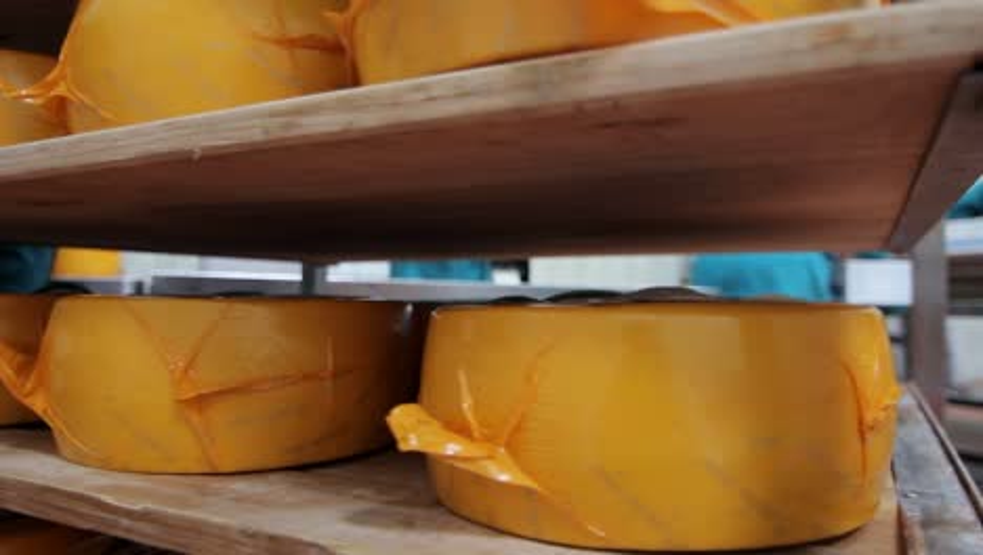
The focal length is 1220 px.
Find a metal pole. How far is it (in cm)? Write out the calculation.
Location: (929, 318)
Opposite edges: (933, 410), (937, 223)
Span in pixels = √((937 - 933)² + (410 - 223)²) = 187 px
True span ≈ 14.0 cm
Distance from the camera = focal length · true span / span in pixels = 1220 · 14.0 / 187 = 91.3 cm
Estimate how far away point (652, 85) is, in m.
0.51
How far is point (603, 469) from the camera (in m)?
0.54
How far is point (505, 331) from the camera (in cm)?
55.4
